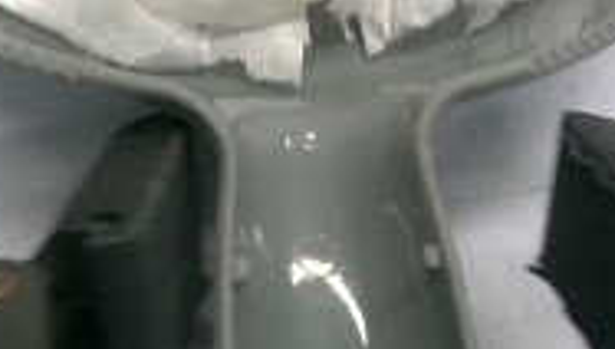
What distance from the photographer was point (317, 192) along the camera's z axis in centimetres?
9.7

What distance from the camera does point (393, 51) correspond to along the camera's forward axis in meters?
0.12

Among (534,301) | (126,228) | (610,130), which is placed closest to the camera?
(126,228)

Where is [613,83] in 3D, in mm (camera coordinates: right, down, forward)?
(59, -17, 138)

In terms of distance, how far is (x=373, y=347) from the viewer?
0.09 m

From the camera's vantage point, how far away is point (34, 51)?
0.10 meters

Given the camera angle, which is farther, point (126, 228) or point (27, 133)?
point (27, 133)

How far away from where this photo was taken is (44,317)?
6.6 centimetres

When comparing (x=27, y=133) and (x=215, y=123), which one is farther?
(x=27, y=133)

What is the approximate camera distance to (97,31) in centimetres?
11.2

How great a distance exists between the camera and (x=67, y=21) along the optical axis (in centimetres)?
11.1

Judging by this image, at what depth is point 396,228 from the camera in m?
0.09

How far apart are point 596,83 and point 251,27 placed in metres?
0.07

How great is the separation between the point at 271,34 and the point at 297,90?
10mm

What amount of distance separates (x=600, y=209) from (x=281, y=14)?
58mm

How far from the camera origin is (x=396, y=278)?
3.54 inches

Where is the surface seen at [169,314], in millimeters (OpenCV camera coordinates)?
(-15, 16, 80)

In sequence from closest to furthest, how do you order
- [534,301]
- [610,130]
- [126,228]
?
[126,228]
[610,130]
[534,301]

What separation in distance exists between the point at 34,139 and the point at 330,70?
51 millimetres

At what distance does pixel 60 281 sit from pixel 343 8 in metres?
0.07

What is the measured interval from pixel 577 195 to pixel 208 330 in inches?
2.09

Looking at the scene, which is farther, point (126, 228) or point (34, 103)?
point (34, 103)

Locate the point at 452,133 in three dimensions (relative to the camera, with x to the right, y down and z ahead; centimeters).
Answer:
(2.6, -0.7, 12.9)
